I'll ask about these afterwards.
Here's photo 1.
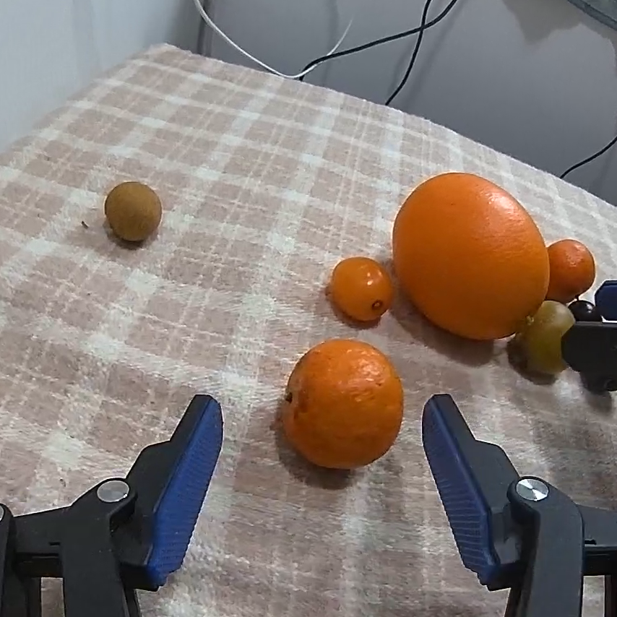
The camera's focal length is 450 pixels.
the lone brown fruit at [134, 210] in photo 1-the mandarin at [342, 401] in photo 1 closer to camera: the mandarin
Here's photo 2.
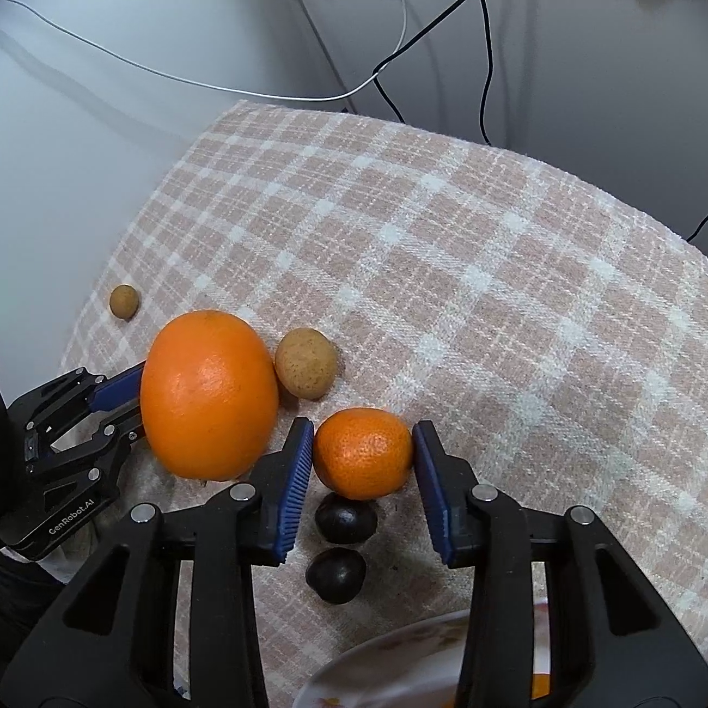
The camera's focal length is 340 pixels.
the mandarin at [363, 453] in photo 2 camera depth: 10.9 cm
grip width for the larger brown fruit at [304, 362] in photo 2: 2.6 cm
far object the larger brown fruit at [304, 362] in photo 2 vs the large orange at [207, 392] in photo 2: the larger brown fruit
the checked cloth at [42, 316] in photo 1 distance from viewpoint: 14.1 cm
